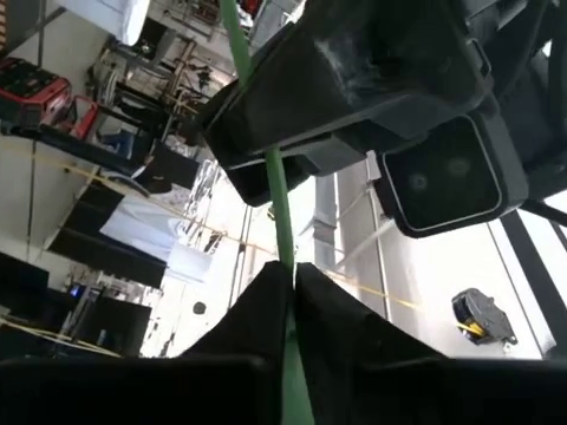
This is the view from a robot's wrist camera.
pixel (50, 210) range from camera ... 4.29 m
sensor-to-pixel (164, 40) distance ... 4.51 m
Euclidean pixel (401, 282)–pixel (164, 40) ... 3.83 m
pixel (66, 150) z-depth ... 2.69 m
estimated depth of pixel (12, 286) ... 2.59 m
